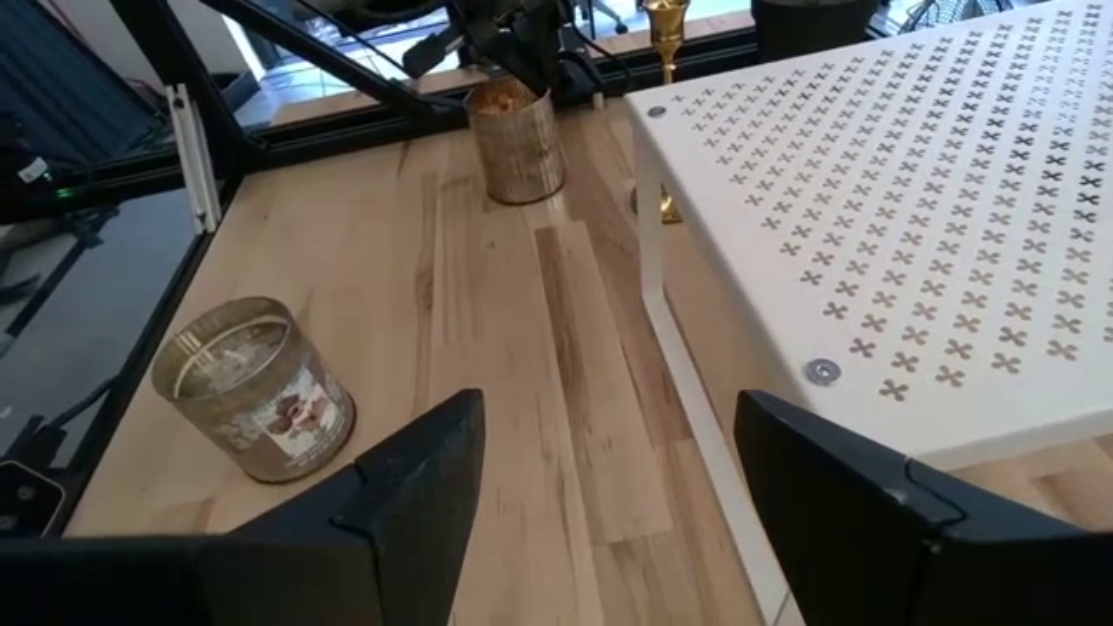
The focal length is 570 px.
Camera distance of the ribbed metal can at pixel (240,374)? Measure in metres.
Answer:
Somewhere near 0.316 m.
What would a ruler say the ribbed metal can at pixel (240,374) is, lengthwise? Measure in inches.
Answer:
Maybe 4.5 in.
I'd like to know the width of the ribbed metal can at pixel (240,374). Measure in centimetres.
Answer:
roughly 7.2 cm
